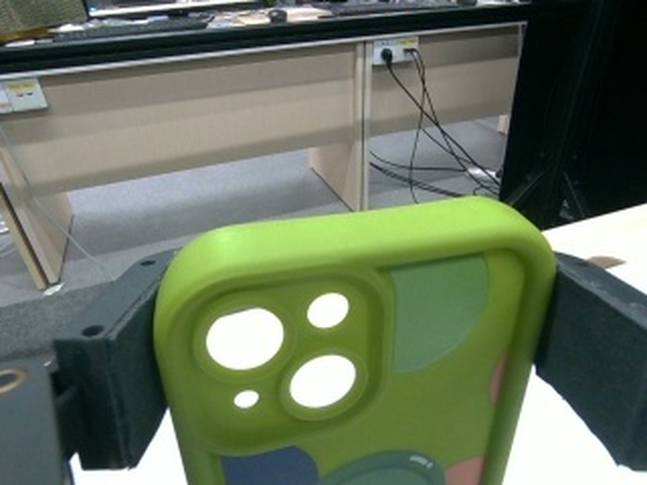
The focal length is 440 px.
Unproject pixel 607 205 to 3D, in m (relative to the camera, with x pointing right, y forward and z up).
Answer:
(0.872, 1.345, 0.115)

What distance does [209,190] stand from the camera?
2.121 m

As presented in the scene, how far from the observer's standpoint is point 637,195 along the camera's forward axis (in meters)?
1.257

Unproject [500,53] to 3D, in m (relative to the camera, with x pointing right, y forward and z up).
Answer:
(0.675, 1.670, 0.723)

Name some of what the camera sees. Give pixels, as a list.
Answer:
- lime-green soft phone case [352,342]

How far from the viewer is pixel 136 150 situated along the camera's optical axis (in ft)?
4.709

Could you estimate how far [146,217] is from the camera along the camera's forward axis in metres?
1.915

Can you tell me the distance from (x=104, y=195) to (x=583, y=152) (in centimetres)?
201.8

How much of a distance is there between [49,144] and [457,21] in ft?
4.024

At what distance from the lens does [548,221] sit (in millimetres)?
1455

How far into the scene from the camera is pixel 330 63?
1.489 meters

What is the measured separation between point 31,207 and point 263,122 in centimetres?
81.6

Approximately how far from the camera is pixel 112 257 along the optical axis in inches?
64.61

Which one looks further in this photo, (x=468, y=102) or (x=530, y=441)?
(x=468, y=102)

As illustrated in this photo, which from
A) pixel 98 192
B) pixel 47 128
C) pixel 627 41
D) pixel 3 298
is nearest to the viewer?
pixel 627 41

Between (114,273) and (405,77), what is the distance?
1.259m

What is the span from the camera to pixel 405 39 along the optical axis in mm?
1491

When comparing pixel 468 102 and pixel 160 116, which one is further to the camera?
pixel 468 102
